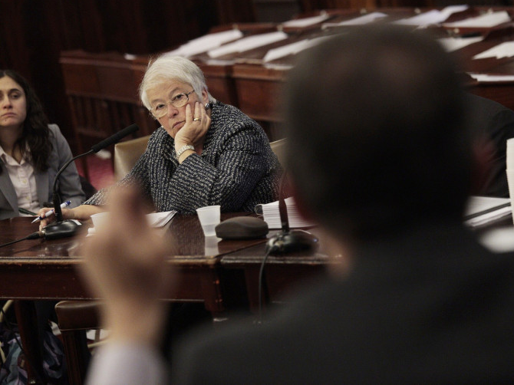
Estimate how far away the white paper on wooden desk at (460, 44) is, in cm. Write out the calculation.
Endpoints: (439, 40), (482, 39)
Real size ~ 26.8 cm
Size in pixels = sqrt((482 - 439)**2 + (40 - 39)**2) = 43 px
Focal length ~ 1710 px
Distance from the camera = focal length * real size / size in pixels = 1710 * 26.8 / 43 = 1065.8 cm
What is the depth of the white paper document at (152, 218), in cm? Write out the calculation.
Endpoints: (91, 222), (175, 214)
Real size ~ 27.8 cm
Size in pixels = sqrt((175 - 91)**2 + (222 - 214)**2) = 84 px
Distance from the camera = focal length * real size / size in pixels = 1710 * 27.8 / 84 = 565.9 cm
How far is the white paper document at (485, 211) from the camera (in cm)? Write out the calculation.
Endpoints: (464, 213), (511, 213)
Real size ~ 11.8 cm
Size in pixels = 511 - 464 = 47 px
Distance from the camera = focal length * real size / size in pixels = 1710 * 11.8 / 47 = 429.3 cm
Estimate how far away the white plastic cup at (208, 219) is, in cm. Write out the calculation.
Endpoints: (209, 205), (208, 237)
Real size ~ 9.2 cm
Size in pixels = sqrt((209 - 208)**2 + (237 - 205)**2) = 32 px
Distance from the camera = focal length * real size / size in pixels = 1710 * 9.2 / 32 = 491.6 cm
